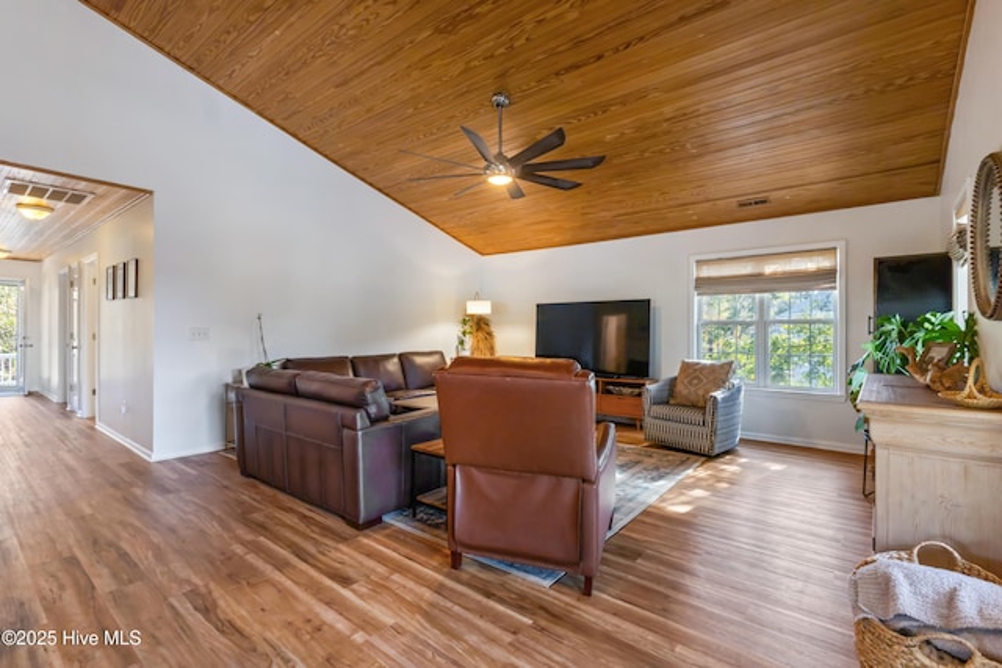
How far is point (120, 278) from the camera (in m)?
4.973
